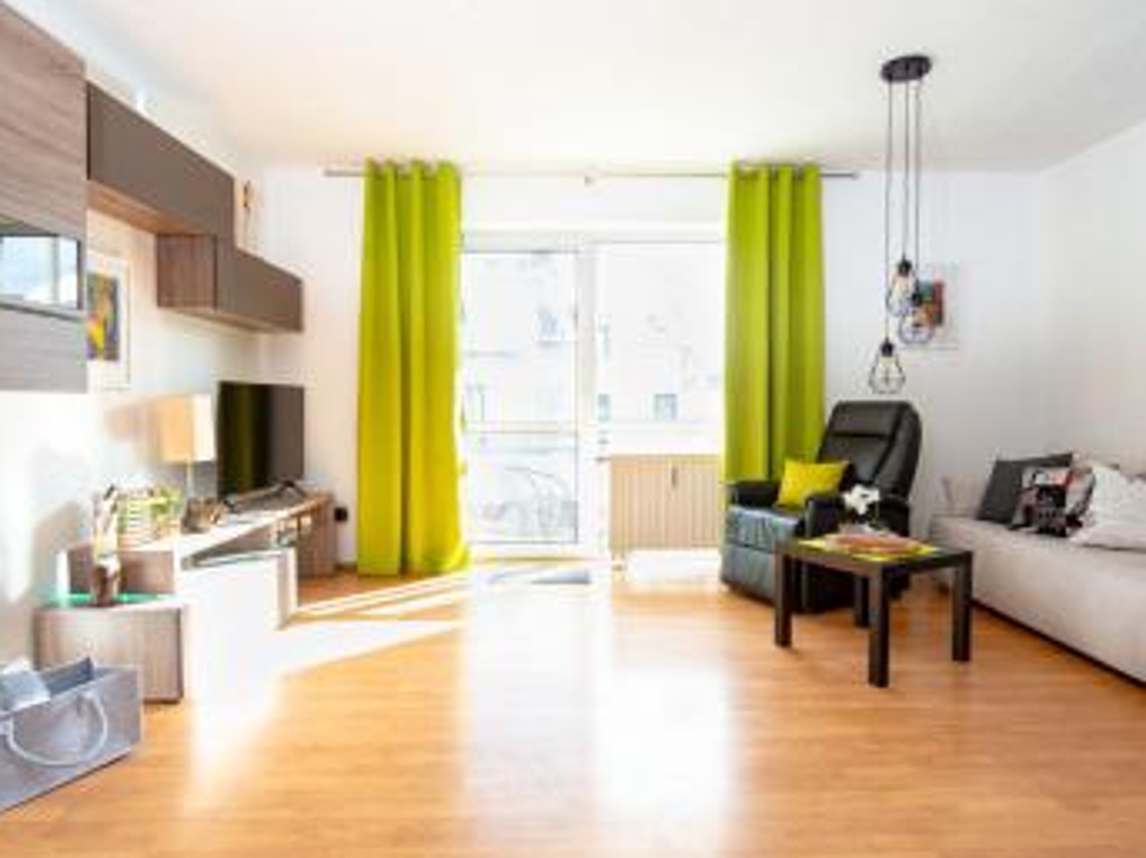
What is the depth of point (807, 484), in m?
3.763
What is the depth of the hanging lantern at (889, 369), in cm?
434.0
